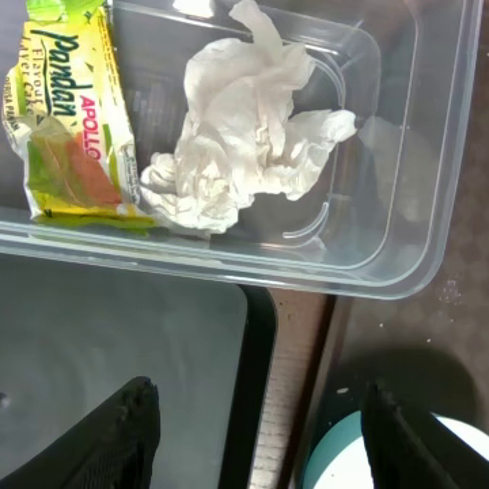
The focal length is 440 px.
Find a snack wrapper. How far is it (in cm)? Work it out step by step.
Pixel: (67, 124)
Opposite edges: (6, 130), (124, 106)
Apparent span = √((124 - 6)² + (130 - 106)²) = 120 px
Actual span ≈ 5.6 cm
Depth = focal length · actual span / apparent span = 440 · 5.6 / 120 = 20.5 cm
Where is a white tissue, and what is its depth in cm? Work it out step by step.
Pixel: (250, 151)
Opposite edges: (170, 222), (307, 55)
Apparent span = √((307 - 170)² + (222 - 55)²) = 216 px
Actual span ≈ 10.2 cm
Depth = focal length · actual span / apparent span = 440 · 10.2 / 216 = 20.8 cm
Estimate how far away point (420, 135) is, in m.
0.17
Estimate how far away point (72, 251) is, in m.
0.14
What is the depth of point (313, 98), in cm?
24.7
